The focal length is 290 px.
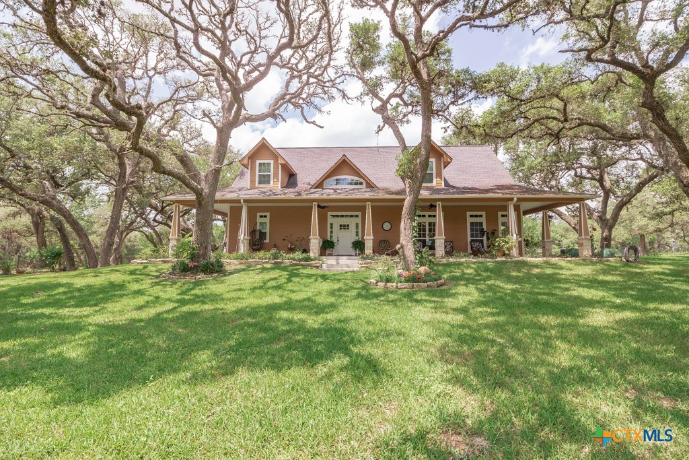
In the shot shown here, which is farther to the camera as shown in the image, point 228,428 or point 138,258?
point 138,258

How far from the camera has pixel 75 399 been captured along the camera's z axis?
280 cm

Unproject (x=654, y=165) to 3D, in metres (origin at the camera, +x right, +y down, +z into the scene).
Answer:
(16.46, -3.43, 15.46)

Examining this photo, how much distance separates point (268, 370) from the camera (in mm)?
3336

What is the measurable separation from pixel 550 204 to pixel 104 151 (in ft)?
80.7

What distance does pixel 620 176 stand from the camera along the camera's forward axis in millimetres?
19406

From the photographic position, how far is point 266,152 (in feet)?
55.5

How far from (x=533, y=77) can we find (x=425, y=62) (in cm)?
476

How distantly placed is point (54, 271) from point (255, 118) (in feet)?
43.3

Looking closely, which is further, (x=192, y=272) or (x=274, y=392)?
(x=192, y=272)

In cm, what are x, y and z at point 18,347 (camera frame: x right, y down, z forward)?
(-465, 168, 415)

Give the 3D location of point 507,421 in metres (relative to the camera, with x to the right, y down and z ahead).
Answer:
(1.34, 1.58, 2.39)

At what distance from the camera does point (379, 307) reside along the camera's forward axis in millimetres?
6227

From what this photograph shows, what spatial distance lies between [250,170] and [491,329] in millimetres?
15327

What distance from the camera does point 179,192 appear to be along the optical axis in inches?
852

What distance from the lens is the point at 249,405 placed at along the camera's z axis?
8.62 ft

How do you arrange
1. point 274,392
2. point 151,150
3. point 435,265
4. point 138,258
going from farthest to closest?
point 138,258 → point 435,265 → point 151,150 → point 274,392

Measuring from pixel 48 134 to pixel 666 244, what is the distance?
76.7 metres

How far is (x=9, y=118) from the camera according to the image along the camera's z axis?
13633 mm

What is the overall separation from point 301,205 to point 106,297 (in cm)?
1053

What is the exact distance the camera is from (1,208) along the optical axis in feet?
74.9

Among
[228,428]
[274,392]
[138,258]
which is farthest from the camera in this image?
[138,258]

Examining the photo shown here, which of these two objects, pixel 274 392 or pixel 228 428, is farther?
pixel 274 392
